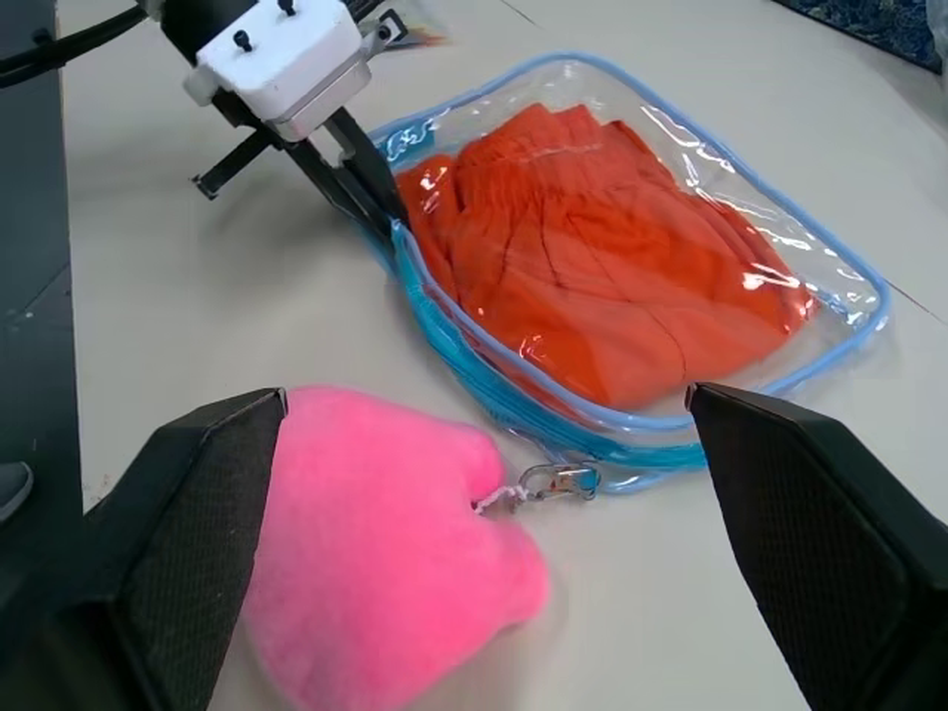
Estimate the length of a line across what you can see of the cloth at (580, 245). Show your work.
Actual span ≈ 17.9 cm
Edges: (464, 149), (733, 371)
Span in pixels = sqrt((733 - 464)^2 + (371 - 149)^2) = 349 px
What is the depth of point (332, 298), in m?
0.282
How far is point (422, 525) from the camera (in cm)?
16.8
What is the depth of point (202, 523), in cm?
6.9
